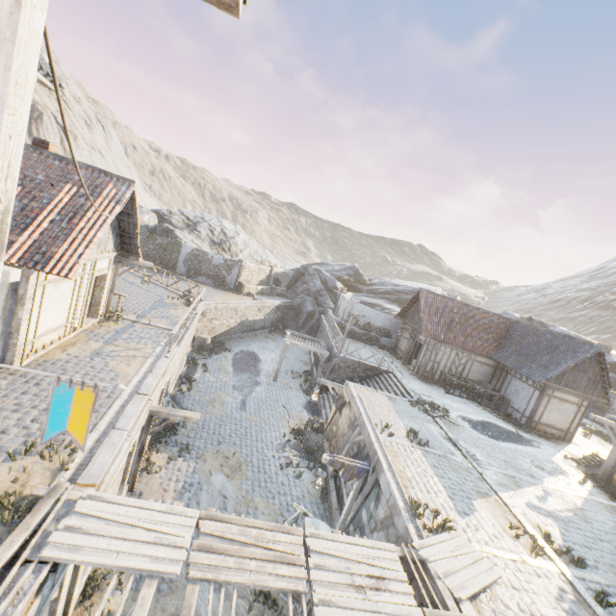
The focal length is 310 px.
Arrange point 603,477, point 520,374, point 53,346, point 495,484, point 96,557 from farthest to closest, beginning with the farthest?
point 520,374
point 603,477
point 495,484
point 53,346
point 96,557

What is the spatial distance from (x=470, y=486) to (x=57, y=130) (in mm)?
64654

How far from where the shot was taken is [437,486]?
32.0 ft

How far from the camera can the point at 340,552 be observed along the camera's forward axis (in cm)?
601

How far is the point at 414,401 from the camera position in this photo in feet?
53.8

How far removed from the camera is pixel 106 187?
396 inches

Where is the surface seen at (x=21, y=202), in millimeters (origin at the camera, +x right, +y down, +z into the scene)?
(-8157, -3002, 8773)

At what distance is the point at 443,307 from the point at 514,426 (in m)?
8.89

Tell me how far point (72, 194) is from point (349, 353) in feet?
54.1

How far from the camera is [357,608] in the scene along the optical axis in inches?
202

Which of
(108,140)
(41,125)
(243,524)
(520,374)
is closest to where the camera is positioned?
(243,524)

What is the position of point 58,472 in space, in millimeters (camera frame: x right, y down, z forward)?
(-4897, 3218, 6039)

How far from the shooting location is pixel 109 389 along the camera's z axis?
9.07 meters

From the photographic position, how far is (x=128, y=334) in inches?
516

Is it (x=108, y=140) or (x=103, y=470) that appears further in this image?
(x=108, y=140)

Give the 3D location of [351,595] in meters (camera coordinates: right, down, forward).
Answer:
(0.75, 4.94, 5.29)

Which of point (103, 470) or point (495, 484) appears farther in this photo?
point (495, 484)

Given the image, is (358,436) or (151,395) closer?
(151,395)

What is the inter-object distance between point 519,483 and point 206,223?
124 ft

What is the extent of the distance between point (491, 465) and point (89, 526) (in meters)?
13.5

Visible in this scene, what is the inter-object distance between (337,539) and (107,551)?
4126mm

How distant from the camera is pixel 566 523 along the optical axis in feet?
33.2

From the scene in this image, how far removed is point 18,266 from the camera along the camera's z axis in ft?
26.0
